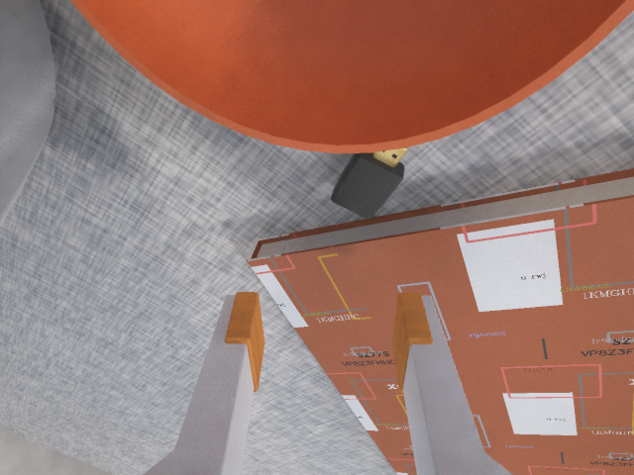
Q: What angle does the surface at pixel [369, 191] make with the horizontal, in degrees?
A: around 0°
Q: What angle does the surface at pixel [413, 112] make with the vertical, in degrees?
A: around 12°
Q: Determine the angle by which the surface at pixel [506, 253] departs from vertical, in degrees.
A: around 90°
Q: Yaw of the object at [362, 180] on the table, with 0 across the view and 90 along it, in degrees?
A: around 66°
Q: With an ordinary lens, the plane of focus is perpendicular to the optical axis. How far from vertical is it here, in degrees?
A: around 45°
